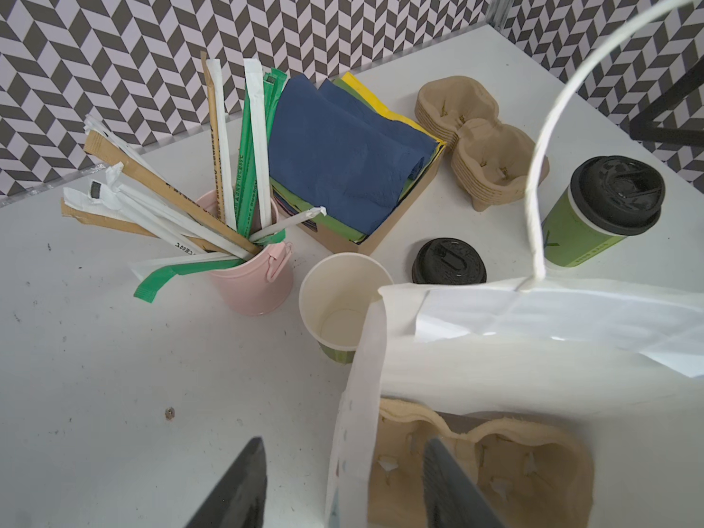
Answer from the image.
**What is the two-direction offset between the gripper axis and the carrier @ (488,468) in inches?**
Right: 6 inches and down: 8 inches.

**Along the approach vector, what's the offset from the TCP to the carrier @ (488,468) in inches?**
5 inches.

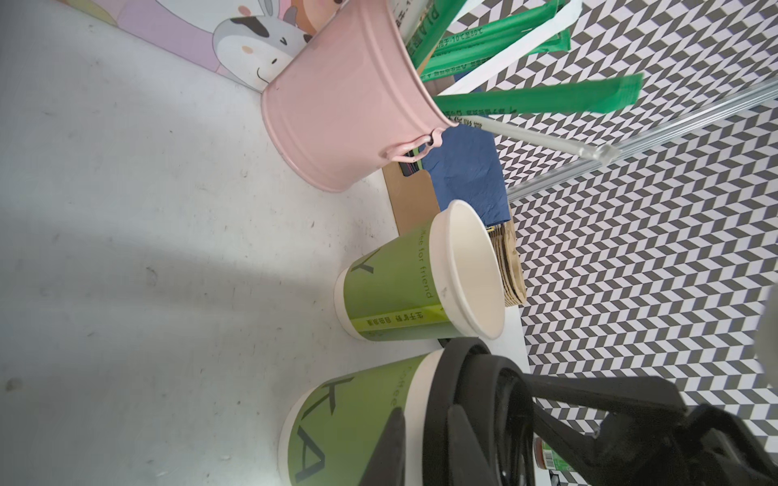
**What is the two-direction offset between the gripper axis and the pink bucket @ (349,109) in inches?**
Left: 2 inches and up: 4 inches.

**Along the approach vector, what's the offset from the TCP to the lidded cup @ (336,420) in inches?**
1 inch.

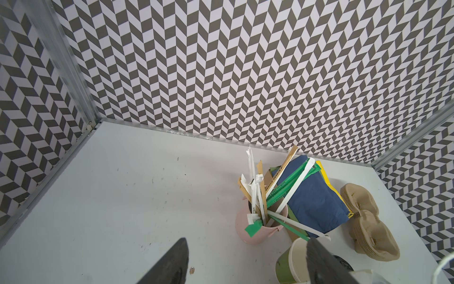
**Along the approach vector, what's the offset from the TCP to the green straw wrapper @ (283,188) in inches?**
9 inches.

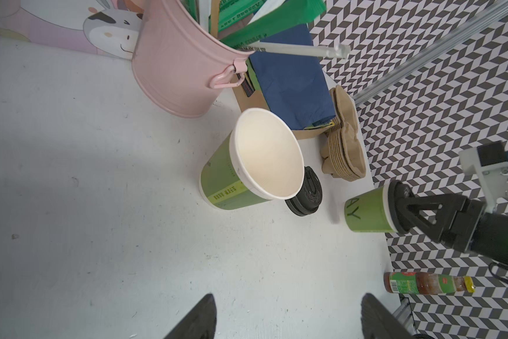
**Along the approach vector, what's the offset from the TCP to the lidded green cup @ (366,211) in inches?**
10 inches.

